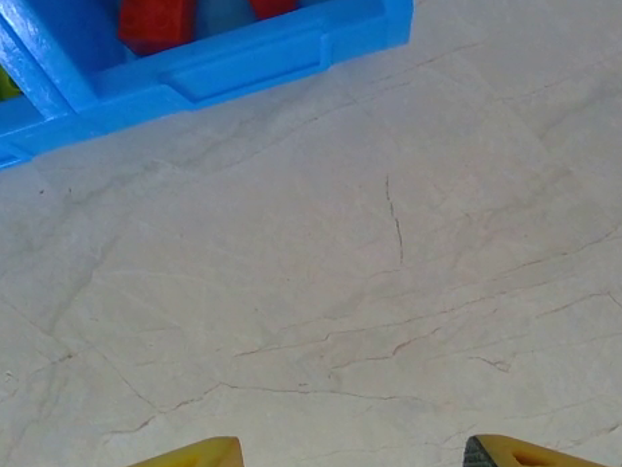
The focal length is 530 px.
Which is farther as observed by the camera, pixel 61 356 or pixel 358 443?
pixel 61 356

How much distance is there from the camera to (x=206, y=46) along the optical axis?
23.3 cm

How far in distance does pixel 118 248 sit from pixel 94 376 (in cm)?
6.9

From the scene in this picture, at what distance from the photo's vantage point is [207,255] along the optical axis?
0.28m

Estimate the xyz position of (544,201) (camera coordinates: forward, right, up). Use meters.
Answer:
(0.264, 0.120, 0.016)

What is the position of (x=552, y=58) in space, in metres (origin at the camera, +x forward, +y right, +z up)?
(0.271, 0.126, 0.091)

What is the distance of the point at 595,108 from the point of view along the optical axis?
0.27m

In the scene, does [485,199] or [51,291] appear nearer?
[485,199]

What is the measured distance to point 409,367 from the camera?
26.3 centimetres

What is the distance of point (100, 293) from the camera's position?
0.29 meters

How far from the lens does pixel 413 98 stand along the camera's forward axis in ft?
0.91

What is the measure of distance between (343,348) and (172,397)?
0.09 meters

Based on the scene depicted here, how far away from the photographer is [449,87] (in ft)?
0.91

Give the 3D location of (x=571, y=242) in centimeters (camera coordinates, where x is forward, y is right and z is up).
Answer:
(26.0, 13.3, -0.4)

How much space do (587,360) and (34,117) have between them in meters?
0.28

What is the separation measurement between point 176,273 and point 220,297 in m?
0.03

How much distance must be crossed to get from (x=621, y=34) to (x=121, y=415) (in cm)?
32.8

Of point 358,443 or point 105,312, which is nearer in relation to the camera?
point 358,443

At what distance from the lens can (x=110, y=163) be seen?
293 mm

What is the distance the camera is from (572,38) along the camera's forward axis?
0.27 metres
